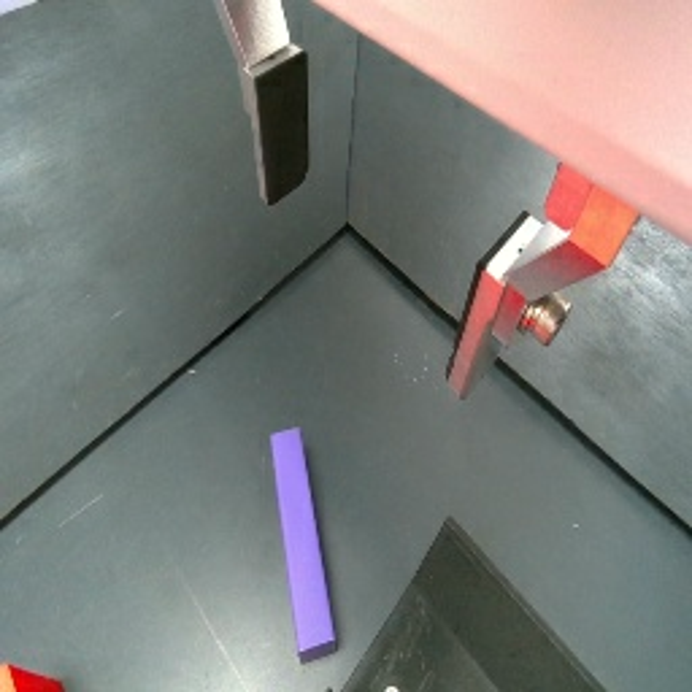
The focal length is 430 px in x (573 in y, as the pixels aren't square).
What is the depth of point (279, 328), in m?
0.360
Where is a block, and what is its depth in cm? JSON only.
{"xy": [314, 625], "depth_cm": 22.6}
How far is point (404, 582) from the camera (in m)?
0.267
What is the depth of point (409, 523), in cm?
28.4
